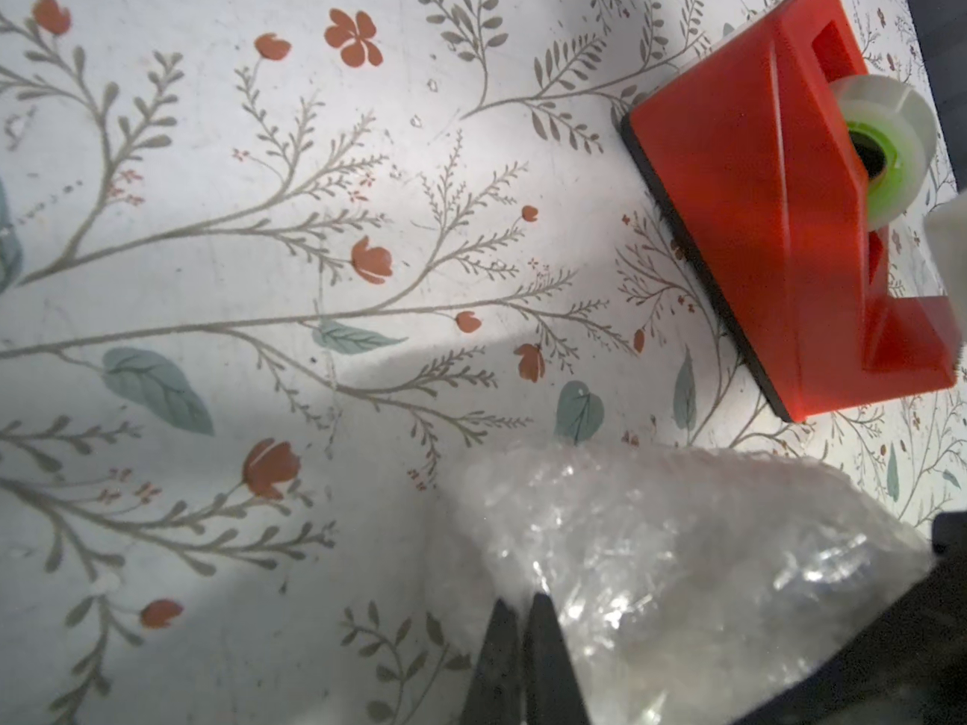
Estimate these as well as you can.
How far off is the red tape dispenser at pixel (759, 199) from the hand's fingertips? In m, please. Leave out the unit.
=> 0.157
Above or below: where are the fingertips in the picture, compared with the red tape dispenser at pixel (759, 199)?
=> below
